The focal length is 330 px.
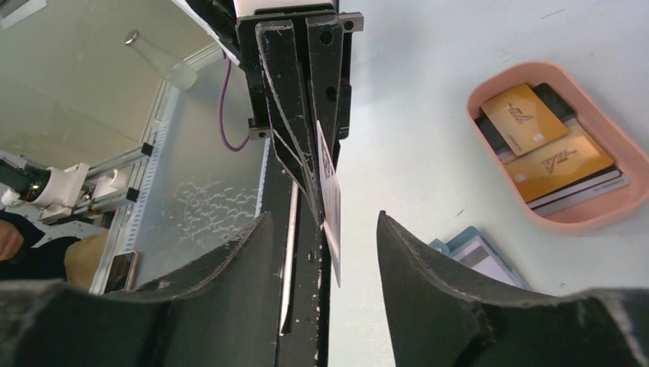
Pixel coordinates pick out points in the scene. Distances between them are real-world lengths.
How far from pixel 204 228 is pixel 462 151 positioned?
44.6 cm

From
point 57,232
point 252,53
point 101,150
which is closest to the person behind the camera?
point 252,53

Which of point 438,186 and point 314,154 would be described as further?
point 438,186

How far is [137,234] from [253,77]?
24.63 inches

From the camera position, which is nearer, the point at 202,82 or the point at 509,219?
the point at 509,219

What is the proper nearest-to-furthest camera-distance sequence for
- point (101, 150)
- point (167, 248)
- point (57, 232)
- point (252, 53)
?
point (252, 53)
point (167, 248)
point (57, 232)
point (101, 150)

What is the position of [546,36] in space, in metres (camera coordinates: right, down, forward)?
(0.274, -0.185, 0.409)

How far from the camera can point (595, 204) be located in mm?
310

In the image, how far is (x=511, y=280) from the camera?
31.5cm

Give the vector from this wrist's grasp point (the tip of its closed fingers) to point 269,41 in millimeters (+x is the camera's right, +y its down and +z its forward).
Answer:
(-31, -97, 37)

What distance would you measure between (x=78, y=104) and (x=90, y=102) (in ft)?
0.186

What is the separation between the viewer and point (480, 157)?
1.281 ft

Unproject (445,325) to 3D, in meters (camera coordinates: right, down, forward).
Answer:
(0.022, 0.026, 0.061)

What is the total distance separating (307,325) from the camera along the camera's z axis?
415mm

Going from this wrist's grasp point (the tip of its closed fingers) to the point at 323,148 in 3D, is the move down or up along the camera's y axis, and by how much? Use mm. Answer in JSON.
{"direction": "up", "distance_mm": 39}

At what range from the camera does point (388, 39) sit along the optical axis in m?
0.551

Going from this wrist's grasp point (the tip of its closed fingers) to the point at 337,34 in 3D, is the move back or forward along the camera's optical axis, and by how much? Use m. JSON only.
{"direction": "forward", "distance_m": 0.041}

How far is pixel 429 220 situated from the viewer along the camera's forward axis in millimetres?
391

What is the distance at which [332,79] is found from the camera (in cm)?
20.1

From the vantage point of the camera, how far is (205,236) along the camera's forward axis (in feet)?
1.899

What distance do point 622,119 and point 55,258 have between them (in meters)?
1.263

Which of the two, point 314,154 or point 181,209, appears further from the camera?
point 181,209

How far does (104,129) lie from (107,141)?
61 mm

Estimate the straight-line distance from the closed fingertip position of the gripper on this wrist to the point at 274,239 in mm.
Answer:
362

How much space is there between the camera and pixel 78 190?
0.889 metres

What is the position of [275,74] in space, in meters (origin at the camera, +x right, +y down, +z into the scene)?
(-0.030, -0.065, 0.195)

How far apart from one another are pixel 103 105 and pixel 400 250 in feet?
4.130
